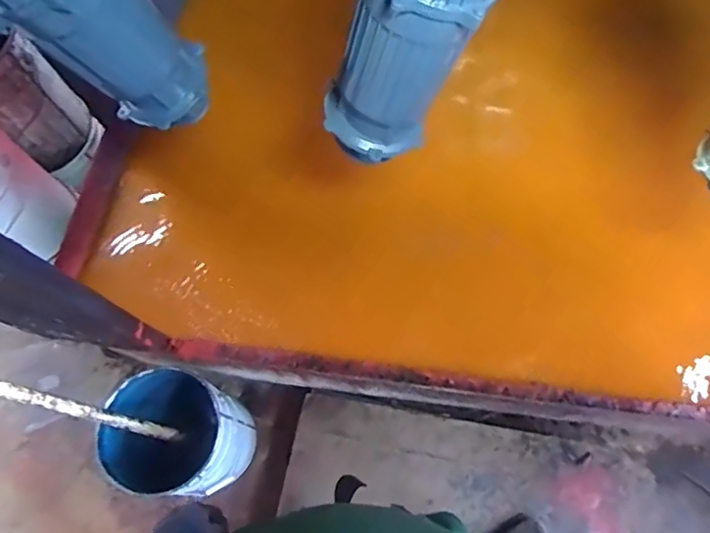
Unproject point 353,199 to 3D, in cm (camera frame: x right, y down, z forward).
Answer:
(-0.3, -14.9, 125.8)

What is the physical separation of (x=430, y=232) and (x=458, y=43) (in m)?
0.663

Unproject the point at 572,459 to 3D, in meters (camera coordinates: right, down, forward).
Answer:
(0.573, 0.507, 1.448)

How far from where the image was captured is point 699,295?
111.4 centimetres

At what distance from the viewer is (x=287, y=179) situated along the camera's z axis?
1264 mm

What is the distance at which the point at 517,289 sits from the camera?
1246mm

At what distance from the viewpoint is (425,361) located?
4.123 feet

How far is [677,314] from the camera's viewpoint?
1122 millimetres

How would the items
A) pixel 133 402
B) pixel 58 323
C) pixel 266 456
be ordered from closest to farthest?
1. pixel 58 323
2. pixel 133 402
3. pixel 266 456

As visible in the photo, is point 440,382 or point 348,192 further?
point 348,192

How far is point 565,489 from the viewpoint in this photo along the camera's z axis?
4.688 ft

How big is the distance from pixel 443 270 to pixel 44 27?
86.6 cm

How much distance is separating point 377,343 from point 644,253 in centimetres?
62.4

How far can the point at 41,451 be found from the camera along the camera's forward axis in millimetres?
1713

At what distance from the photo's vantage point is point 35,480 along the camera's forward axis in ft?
5.583

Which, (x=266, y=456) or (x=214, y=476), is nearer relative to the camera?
(x=214, y=476)

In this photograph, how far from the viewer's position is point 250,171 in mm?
1275

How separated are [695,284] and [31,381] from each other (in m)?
1.799

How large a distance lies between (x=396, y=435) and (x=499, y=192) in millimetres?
695

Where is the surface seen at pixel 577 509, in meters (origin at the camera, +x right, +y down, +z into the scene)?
(0.568, 0.622, 1.403)

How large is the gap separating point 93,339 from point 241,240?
0.355m

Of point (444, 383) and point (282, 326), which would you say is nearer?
point (444, 383)

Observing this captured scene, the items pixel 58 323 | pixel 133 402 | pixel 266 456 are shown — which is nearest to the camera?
pixel 58 323
